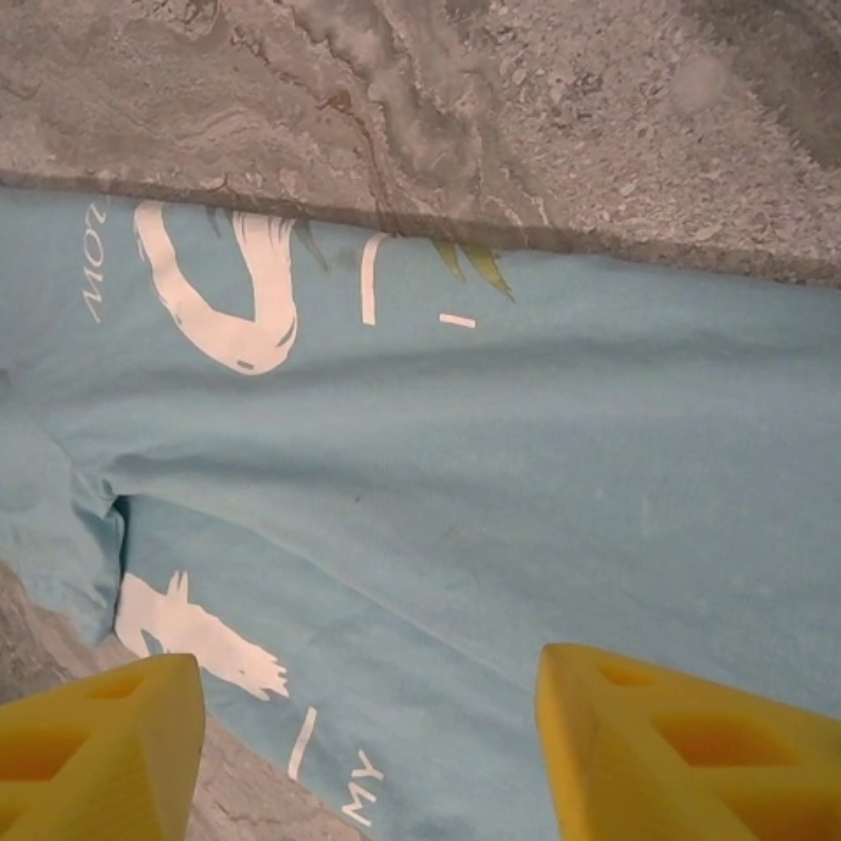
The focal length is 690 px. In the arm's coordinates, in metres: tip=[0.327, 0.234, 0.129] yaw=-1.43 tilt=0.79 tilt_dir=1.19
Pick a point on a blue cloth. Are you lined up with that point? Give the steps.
Blue cloth: pixel (368, 465)
Going straight down, the gripper lands at: (649, 526)
Offset right in the picture ≈ -0.094 m
Offset up in the picture ≈ 0.009 m
Picture right, in the arm's axes = (cos(yaw), sin(yaw)) = (cos(-1.43), sin(-1.43)) = (0.140, -0.990)
Picture up, in the arm's axes = (-sin(yaw), cos(yaw)) = (0.990, 0.140)
Move = offset right * picture right + offset up * picture up = -0.094 * (0.140, -0.990) + 0.009 * (0.990, 0.140) = (-0.004, 0.094) m
Goal = tip + move = (0.327, 0.234) + (-0.004, 0.094) = (0.323, 0.328) m
Distance to move = sqrt((-0.004)^2 + 0.094^2) = 0.094 m
Lined up (within 0.02 m)? 0.094 >= 0.02, so no
